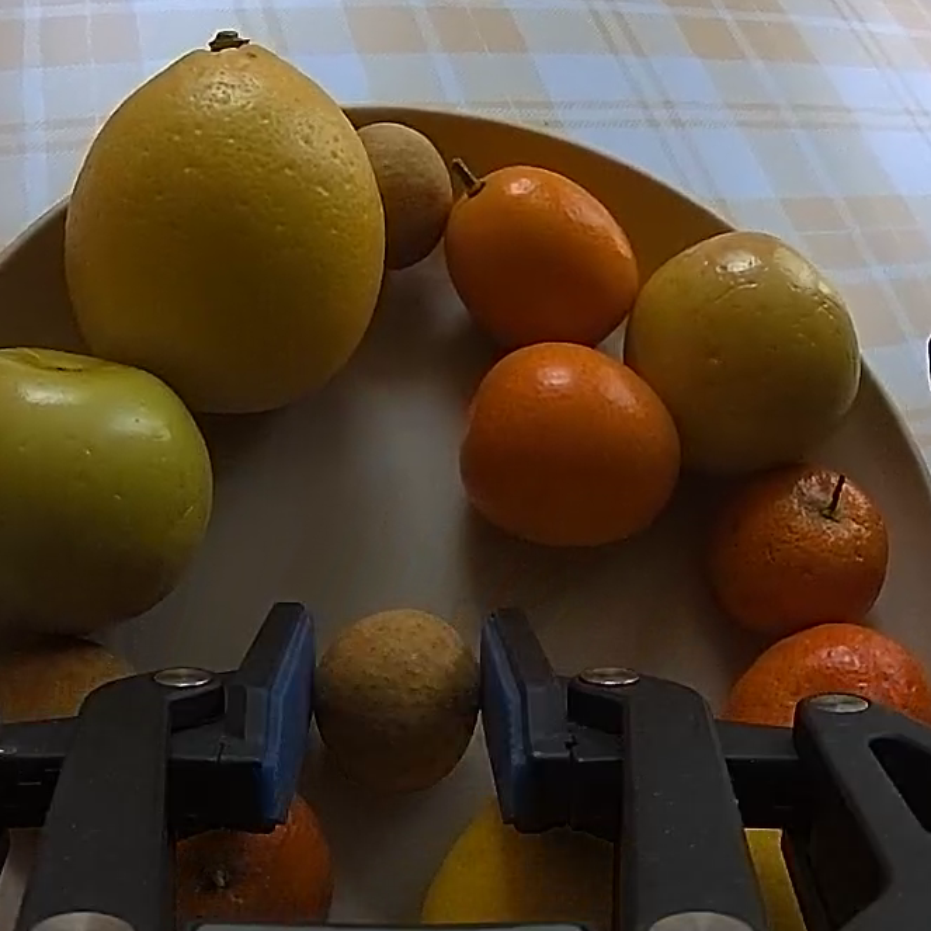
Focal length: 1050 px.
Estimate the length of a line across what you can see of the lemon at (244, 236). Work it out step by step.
Actual size ~ 5.4 cm
Endpoints: (90, 150), (373, 308)
Size in the image = sqrt((373 - 90)**2 + (308 - 150)**2) = 324 px
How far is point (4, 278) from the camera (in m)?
0.177
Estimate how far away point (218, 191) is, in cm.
15.8
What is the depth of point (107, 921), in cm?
6.2
